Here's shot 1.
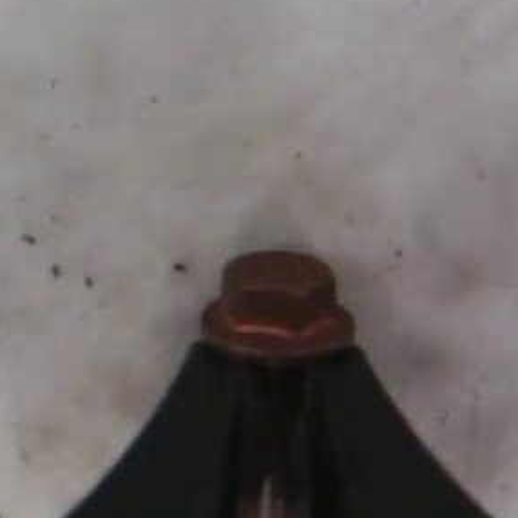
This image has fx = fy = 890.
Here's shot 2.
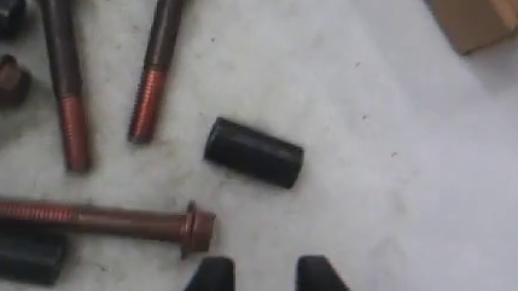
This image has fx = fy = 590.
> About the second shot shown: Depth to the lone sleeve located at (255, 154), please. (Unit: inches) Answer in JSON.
{"value_in": 8.2}
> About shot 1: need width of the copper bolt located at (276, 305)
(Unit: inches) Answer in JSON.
{"value_in": 0.7}
